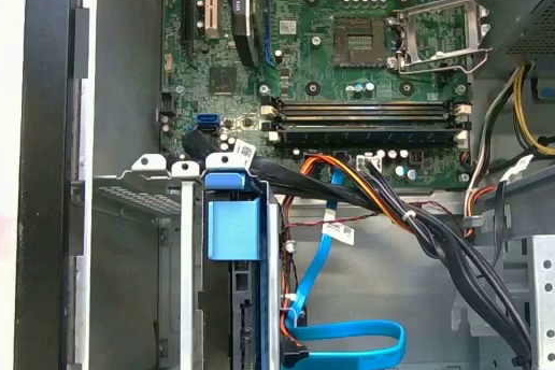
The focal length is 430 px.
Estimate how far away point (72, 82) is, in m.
0.179
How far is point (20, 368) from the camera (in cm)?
16.8
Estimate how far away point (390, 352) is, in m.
0.187
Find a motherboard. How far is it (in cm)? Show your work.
Pixel: (282, 61)
Edges: (162, 81), (467, 81)
Size in the image = 467 - 162 = 305 px
Actual size: about 24.3 cm
Depth = focal length * actual size / size in the image = 430 * 24.3 / 305 = 34.3 cm
